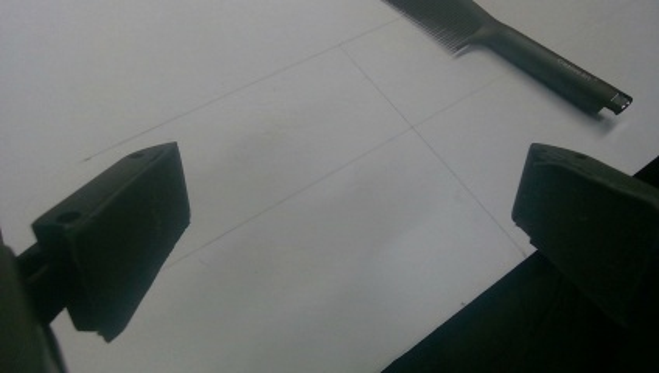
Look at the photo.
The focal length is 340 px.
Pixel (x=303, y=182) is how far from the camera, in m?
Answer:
0.215 metres
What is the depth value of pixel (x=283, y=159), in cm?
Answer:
22.2 centimetres
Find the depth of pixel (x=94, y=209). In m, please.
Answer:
0.060 metres
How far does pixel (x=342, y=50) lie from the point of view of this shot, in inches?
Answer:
10.4 inches
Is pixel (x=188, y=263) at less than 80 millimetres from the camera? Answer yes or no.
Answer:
no
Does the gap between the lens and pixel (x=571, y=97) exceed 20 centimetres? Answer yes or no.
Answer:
yes
